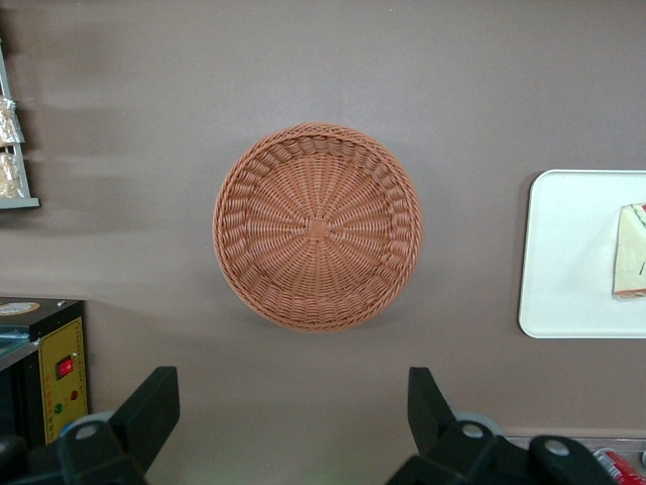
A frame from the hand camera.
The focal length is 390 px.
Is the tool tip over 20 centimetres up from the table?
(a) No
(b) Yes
(b) Yes
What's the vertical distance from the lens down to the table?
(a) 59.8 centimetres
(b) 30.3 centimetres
(a) 59.8 centimetres
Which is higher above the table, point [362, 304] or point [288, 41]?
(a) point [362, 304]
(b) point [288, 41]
(a) point [362, 304]
